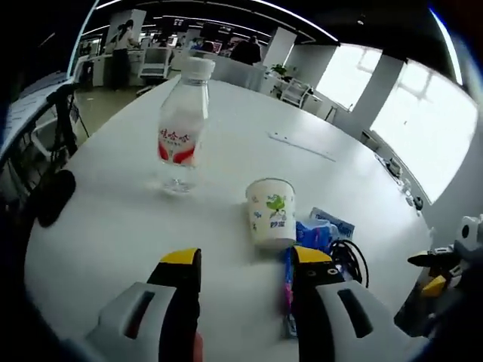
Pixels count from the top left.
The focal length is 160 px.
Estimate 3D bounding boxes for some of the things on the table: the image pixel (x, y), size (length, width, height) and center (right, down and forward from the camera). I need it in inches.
1. white paper cup: [271, 201], [3.1, 2.2, 2.4], [1.3, 1.9, 7.8] in

